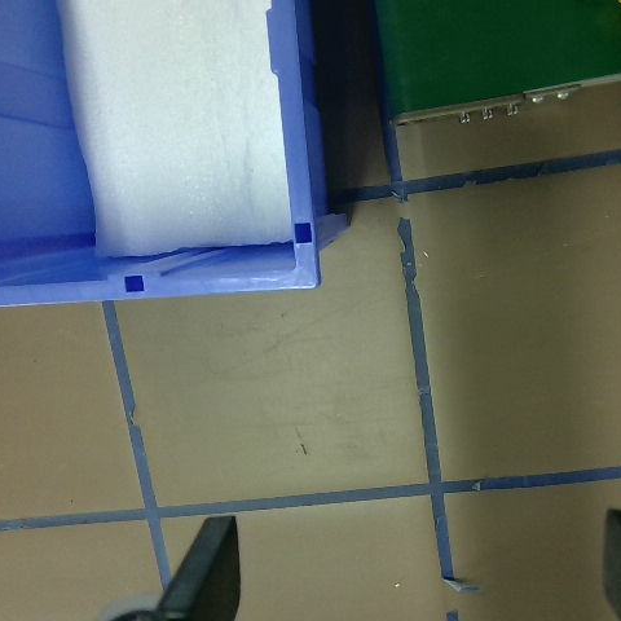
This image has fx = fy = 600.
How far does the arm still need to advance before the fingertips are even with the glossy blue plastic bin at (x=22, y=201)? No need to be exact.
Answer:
Approximately 21 centimetres.
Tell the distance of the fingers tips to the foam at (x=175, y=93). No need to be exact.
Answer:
34 centimetres away.
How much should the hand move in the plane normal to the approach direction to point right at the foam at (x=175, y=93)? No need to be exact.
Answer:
The in-plane displacement from the gripper axis to the foam at (x=175, y=93) amounts to 14 centimetres to the left and 18 centimetres up.
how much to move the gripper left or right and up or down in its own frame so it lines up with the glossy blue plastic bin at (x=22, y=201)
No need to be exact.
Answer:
You'd move 22 centimetres to the left and 10 centimetres up.
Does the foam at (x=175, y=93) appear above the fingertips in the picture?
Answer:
Yes.
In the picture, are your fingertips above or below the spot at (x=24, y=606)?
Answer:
The fingertips appear above the spot at (x=24, y=606) in the picture.
